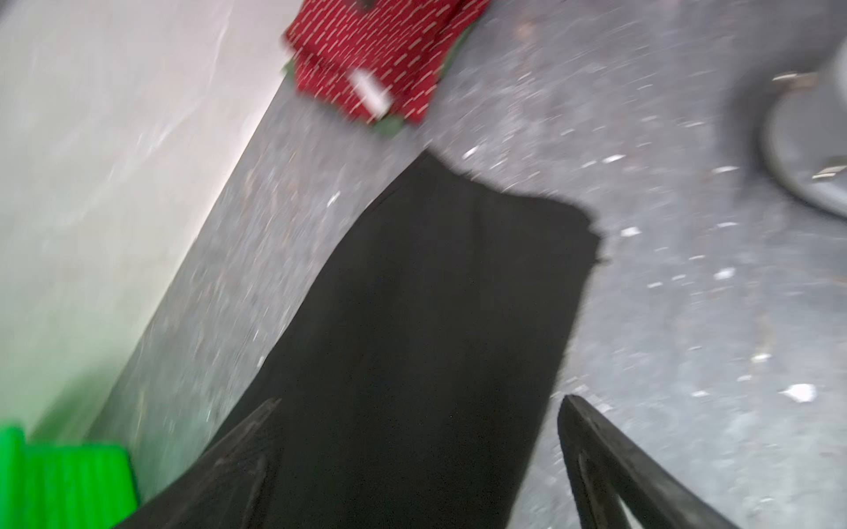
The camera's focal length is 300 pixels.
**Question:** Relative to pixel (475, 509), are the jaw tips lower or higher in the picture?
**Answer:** higher

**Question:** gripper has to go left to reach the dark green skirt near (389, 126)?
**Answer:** yes

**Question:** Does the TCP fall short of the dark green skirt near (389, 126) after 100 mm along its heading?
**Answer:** yes

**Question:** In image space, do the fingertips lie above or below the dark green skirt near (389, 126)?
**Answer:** below

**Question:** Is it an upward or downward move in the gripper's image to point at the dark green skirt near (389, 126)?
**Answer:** up

